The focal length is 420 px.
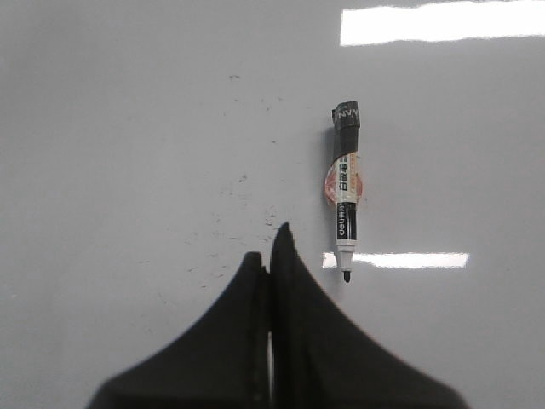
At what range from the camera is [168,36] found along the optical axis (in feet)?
1.243

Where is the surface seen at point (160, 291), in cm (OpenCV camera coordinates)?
(-8.9, 8.4, 33.1)

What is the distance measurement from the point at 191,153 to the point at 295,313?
0.284m

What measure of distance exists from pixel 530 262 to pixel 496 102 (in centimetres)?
13.1

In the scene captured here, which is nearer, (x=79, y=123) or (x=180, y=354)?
(x=180, y=354)

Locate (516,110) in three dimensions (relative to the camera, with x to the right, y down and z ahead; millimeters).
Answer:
(201, -62, 347)

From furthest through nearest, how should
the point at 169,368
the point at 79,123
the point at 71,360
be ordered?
the point at 79,123, the point at 71,360, the point at 169,368

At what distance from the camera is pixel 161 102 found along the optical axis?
0.365 m

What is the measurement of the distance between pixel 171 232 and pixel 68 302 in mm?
96

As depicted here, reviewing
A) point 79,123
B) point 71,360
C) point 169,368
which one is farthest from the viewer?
point 79,123

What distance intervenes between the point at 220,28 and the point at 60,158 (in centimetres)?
17.9

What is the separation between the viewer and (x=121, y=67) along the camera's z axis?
0.375m

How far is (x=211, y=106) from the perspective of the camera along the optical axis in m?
0.362

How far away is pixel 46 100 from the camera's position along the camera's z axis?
372 mm

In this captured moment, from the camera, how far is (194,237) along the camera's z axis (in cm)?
33.8

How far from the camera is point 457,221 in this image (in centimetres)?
33.1

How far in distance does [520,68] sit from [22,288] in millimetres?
448

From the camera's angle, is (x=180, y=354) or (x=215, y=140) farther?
(x=215, y=140)

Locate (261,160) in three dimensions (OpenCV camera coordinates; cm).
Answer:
(-1.0, -2.1, 35.0)

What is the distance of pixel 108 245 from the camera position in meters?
0.340

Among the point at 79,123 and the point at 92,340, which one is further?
the point at 79,123

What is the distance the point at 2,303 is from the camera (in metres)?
0.336

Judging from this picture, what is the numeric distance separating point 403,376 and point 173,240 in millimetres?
293
